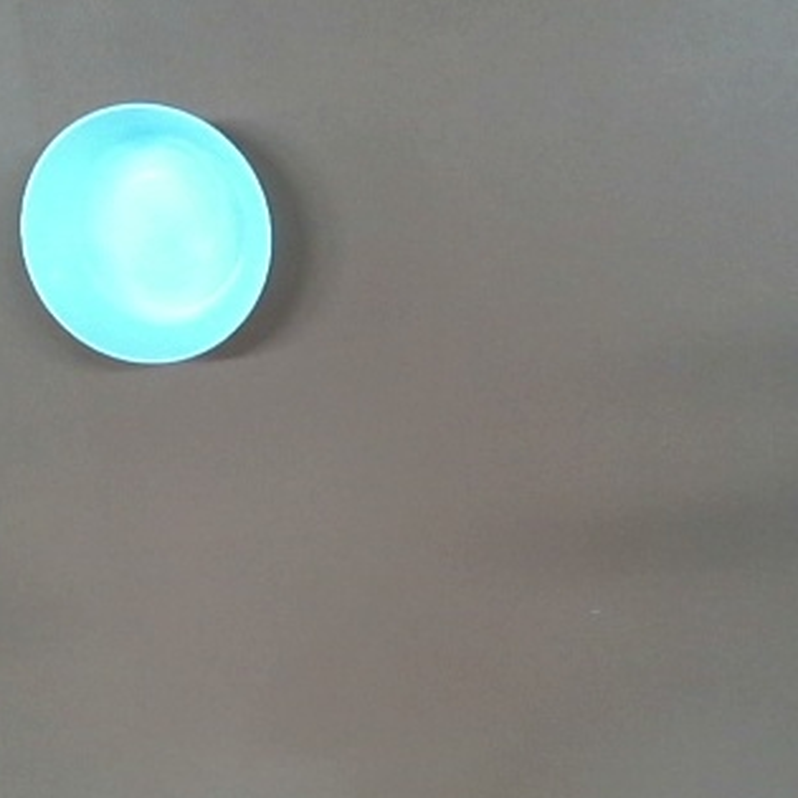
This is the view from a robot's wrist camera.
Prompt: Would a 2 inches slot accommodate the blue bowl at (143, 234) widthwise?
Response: no

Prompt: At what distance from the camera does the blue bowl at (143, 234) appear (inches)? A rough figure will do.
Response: around 20 inches

